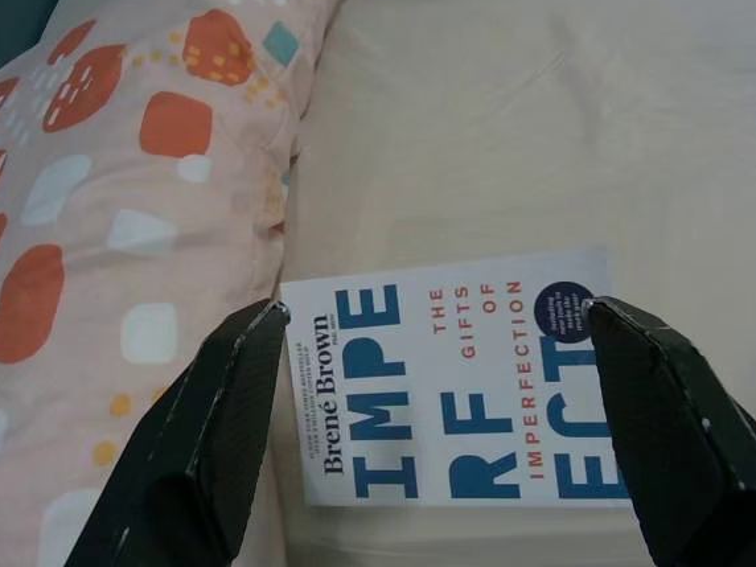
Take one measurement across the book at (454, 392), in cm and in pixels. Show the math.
Physical span ≈ 14.3 cm
Edges: (444, 265), (464, 504)
Span in the image = √((464 − 444)² + (504 − 265)²) = 240 px
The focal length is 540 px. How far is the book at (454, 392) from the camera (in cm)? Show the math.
Depth = focal length × physical span / span in the image = 540 × 14.3 / 240 = 32.2 cm
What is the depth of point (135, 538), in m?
0.060
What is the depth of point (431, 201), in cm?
43.4
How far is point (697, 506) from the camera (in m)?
0.072
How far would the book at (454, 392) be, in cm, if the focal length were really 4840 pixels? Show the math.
Depth = focal length × physical span / span in the image = 4840 × 14.3 / 240 = 288.4 cm
